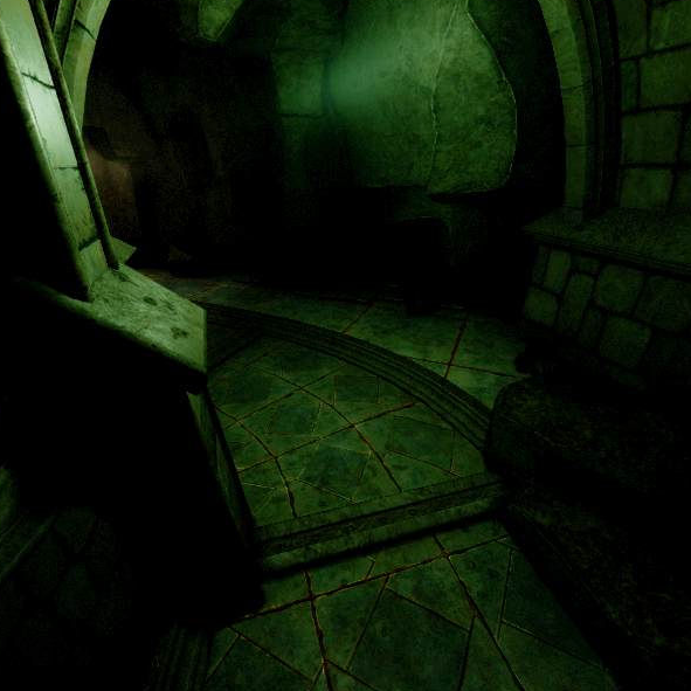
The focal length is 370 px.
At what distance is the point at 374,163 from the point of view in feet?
23.8

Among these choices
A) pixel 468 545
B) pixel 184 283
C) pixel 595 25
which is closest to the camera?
pixel 468 545

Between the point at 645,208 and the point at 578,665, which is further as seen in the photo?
the point at 645,208

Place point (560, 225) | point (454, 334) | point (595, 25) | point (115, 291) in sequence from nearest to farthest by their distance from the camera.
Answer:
point (115, 291) < point (595, 25) < point (560, 225) < point (454, 334)

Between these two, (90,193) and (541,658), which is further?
(541,658)

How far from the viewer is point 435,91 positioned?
16.9ft

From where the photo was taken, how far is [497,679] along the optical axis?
7.91ft

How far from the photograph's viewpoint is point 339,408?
17.2 feet

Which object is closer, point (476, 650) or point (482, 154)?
point (476, 650)

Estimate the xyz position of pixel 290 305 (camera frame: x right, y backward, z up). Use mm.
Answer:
(-1202, -8322, 857)

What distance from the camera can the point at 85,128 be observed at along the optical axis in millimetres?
10131

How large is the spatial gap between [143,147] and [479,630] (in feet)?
40.0

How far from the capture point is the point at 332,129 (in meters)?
8.55

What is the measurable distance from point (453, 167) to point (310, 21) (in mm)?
3147

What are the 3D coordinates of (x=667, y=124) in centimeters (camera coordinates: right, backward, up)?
(355, -410, 243)

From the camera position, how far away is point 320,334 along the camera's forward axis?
699cm

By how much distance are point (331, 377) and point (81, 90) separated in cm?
432

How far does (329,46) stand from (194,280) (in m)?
6.19

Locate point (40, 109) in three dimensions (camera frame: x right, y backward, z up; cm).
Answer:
(-127, -163, 98)

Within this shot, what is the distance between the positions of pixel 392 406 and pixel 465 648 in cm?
300

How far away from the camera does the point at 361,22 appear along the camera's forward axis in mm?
6034

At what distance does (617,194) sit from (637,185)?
11.0 inches

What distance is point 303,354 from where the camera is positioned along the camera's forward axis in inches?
266
